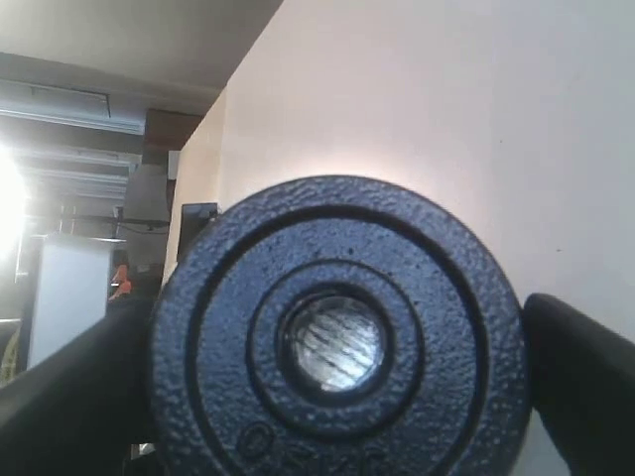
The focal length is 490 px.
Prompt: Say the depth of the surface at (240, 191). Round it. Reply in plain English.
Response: It's 33 inches away.

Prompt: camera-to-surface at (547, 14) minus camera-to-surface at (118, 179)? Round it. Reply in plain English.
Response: About -191 inches.

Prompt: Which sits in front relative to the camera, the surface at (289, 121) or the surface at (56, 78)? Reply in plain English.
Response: It's the surface at (289, 121).

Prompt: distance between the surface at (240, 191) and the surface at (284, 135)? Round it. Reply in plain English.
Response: Straight line: 9 inches.

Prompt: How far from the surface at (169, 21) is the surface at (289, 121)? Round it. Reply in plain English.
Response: It's about 48 inches.

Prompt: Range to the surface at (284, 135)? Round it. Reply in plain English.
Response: About 25 inches.

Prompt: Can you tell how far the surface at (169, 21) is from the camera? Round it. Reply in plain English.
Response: Maybe 64 inches.

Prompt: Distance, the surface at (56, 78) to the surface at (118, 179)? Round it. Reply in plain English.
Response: My estimate is 102 inches.

